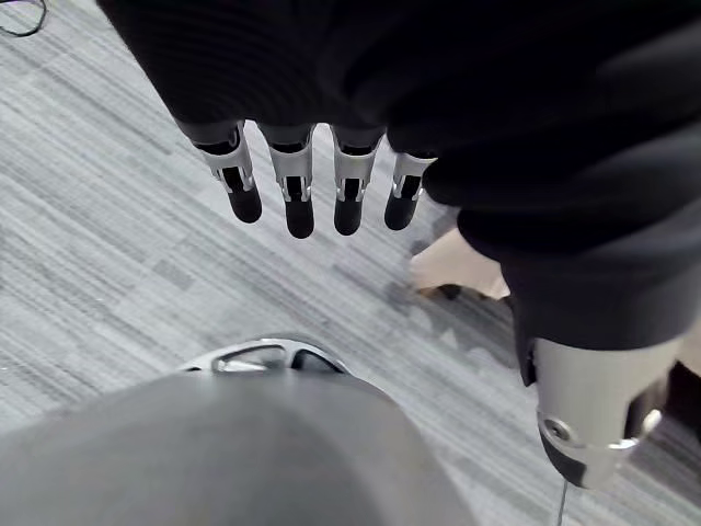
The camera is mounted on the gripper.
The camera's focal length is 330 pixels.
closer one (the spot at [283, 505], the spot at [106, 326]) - the spot at [283, 505]
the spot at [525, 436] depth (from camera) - 64.5 cm
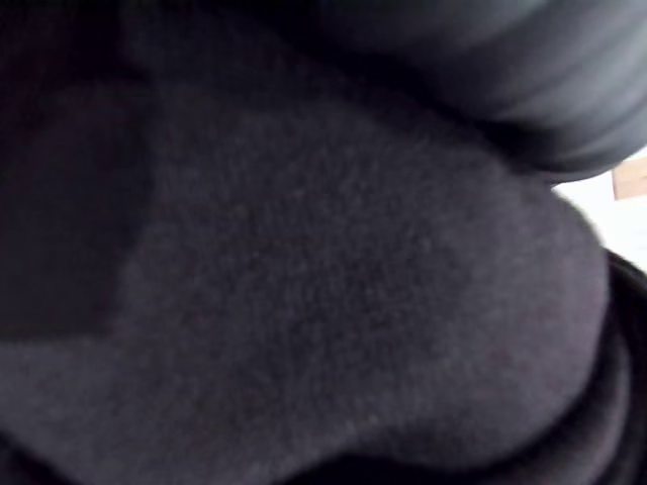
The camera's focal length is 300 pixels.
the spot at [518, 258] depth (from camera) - 6.7 cm
